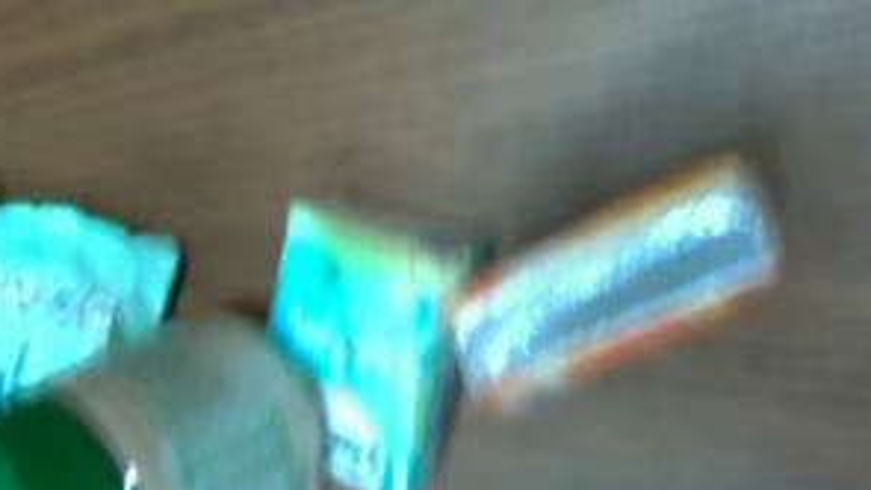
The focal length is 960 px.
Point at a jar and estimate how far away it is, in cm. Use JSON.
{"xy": [140, 482], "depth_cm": 22.4}
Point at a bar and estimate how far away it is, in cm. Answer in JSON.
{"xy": [624, 278], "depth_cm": 21.2}
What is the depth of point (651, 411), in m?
0.257
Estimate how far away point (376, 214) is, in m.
0.278
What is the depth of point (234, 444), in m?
0.241
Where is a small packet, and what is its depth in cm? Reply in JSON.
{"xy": [376, 349], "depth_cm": 25.1}
